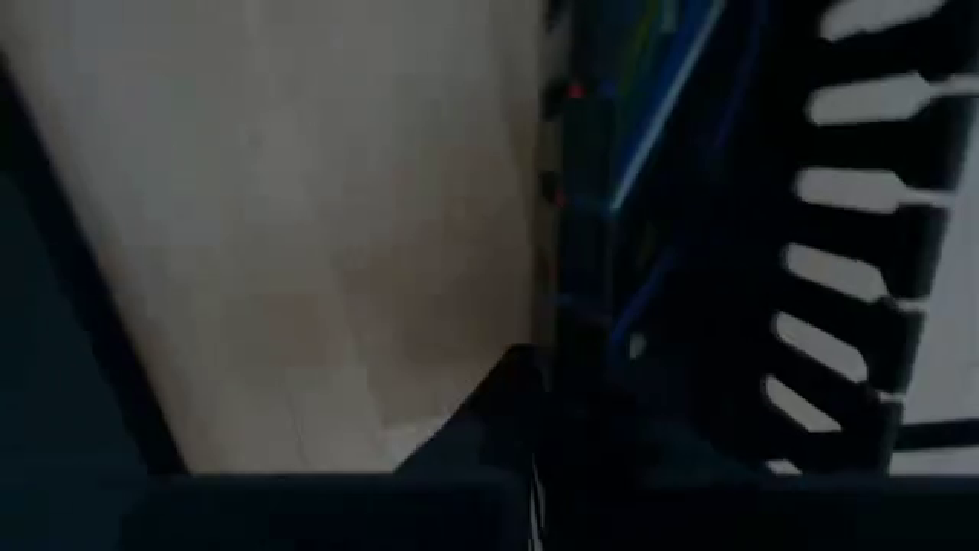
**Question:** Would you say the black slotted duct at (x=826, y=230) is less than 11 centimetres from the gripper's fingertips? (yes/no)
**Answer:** Yes

